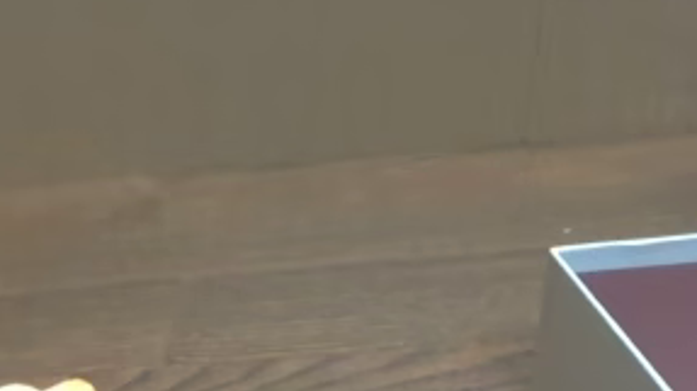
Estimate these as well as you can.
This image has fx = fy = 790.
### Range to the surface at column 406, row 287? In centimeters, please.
Roughly 46 cm

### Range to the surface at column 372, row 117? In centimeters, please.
Roughly 62 cm

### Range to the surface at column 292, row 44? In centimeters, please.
Roughly 58 cm

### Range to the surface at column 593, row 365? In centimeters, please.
Roughly 28 cm

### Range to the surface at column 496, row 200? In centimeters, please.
Roughly 56 cm

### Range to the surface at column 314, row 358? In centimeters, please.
Roughly 40 cm

